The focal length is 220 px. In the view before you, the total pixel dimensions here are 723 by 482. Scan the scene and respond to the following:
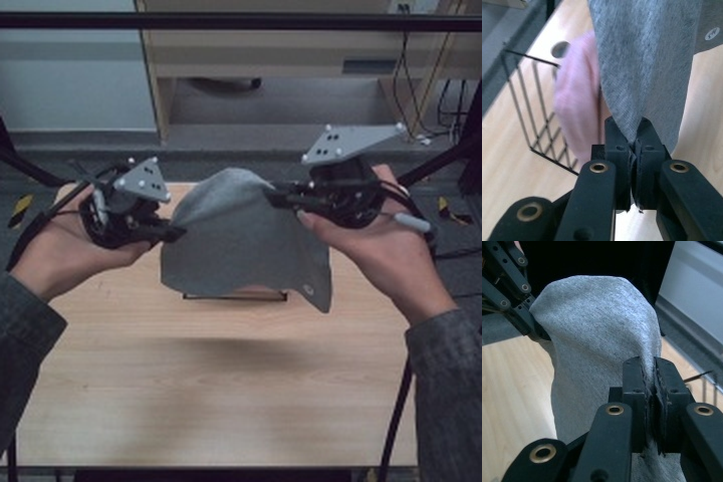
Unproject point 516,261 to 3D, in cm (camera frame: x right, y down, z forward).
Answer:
(-7.5, -8.8, 20.1)

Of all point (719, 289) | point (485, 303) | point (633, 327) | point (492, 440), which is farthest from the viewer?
point (719, 289)

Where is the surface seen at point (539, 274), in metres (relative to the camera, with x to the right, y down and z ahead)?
(-0.365, -0.513, 1.334)

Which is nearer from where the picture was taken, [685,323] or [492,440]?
[492,440]

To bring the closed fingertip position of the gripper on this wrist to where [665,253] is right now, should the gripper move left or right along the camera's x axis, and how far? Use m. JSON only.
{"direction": "right", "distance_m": 0.388}

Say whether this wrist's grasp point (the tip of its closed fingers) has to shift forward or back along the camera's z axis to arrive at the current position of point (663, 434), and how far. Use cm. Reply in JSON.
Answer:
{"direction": "back", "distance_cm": 3.1}

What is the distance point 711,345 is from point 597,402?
160.0cm

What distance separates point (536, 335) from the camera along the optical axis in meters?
0.203

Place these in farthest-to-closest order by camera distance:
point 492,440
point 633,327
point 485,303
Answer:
point 492,440, point 485,303, point 633,327

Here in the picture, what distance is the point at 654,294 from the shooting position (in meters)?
1.613

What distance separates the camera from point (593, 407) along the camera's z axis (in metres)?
0.167

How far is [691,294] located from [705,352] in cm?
44.4

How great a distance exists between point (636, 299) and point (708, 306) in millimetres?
1569

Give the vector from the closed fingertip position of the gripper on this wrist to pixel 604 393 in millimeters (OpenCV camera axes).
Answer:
(-21, 13, 40)

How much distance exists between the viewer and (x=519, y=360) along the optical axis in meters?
0.549

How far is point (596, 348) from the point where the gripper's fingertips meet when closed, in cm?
3.8

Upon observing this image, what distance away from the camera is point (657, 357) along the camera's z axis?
111 millimetres

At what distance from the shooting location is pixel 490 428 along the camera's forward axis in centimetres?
43.0

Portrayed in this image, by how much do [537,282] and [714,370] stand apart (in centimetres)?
125.0

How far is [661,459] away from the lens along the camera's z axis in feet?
0.294

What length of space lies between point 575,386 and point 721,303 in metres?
1.507

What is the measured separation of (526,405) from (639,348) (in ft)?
1.336

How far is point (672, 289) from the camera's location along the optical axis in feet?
5.612

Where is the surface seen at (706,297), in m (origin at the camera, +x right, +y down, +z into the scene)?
(0.731, -0.449, 1.455)

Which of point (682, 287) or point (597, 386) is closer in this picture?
point (597, 386)

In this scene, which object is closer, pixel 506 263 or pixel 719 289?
pixel 506 263

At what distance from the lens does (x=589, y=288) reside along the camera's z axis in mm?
141
